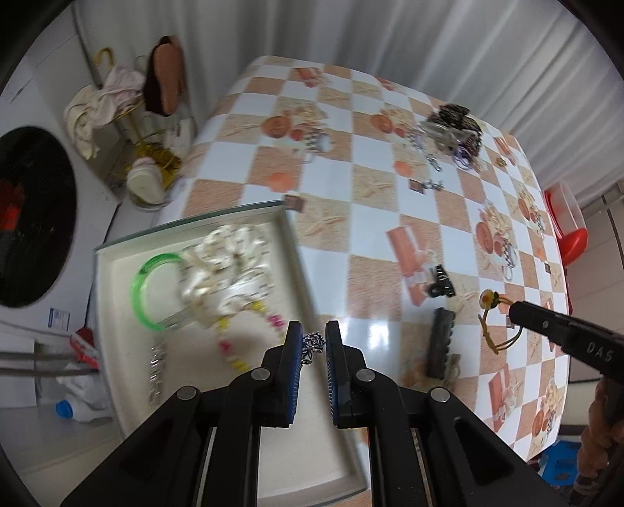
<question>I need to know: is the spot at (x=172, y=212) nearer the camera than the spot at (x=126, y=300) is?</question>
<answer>no</answer>
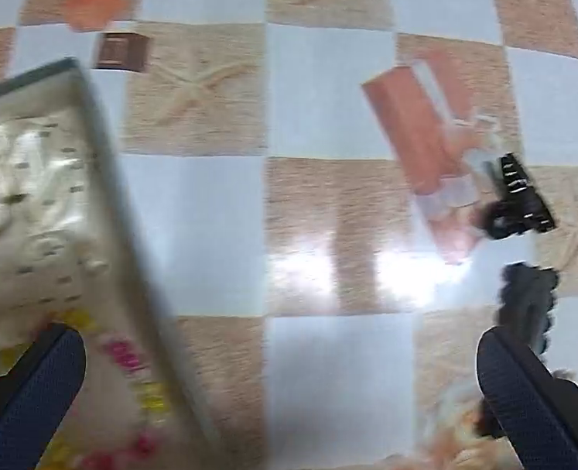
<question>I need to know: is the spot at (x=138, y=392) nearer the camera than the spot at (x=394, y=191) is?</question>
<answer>yes</answer>
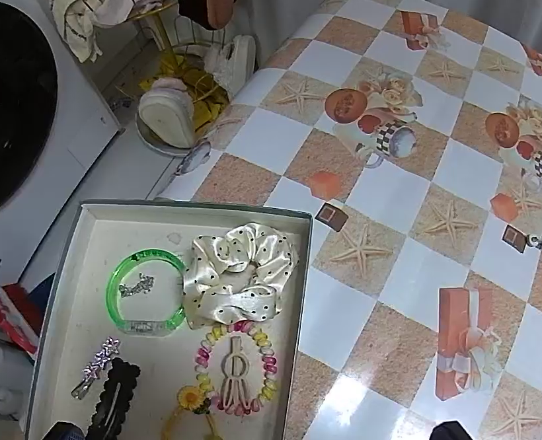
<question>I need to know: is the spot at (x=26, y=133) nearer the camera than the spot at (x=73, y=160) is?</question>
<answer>yes</answer>
